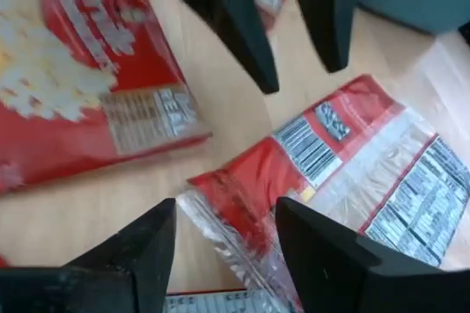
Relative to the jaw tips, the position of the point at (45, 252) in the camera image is lower.
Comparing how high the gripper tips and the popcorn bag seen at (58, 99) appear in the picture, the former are lower.
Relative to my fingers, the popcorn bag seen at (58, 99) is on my left.
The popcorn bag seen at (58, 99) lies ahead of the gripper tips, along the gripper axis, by 1.8 cm.
